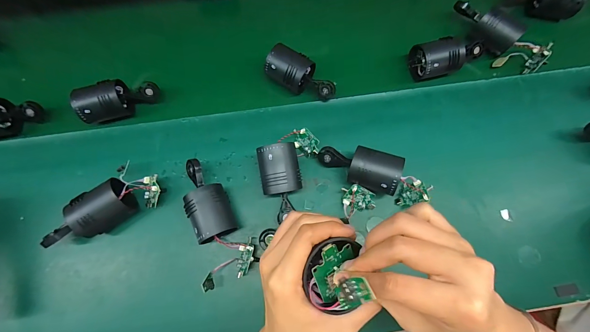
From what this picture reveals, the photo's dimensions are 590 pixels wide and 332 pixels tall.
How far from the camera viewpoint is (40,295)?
14.80 inches

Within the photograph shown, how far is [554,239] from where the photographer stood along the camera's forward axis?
393 mm

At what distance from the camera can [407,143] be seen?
1.472 feet

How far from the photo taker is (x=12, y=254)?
1.312 ft

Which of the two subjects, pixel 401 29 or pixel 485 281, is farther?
pixel 401 29

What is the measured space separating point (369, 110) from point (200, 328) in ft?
1.317

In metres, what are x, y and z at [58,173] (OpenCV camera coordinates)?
(-0.361, 0.012, 0.422)

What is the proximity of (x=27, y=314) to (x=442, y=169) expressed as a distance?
0.625m

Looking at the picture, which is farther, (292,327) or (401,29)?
(401,29)

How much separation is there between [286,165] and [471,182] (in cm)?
28.4

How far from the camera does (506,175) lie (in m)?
0.422

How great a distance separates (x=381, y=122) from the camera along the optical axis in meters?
0.455

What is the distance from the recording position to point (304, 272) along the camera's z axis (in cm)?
19.4

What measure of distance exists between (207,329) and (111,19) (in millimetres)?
894

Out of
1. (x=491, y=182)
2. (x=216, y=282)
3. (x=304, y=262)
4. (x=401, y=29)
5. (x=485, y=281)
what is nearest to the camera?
(x=485, y=281)

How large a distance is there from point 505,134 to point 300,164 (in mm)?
330

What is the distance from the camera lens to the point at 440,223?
184mm

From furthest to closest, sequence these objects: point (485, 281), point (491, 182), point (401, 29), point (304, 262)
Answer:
point (401, 29) > point (491, 182) > point (304, 262) > point (485, 281)

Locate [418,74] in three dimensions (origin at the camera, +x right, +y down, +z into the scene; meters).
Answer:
(0.207, -0.155, 0.464)

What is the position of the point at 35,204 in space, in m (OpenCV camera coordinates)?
(-0.391, 0.058, 0.415)

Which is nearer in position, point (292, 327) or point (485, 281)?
point (485, 281)

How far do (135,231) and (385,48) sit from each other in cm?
98.5

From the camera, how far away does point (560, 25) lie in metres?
1.083
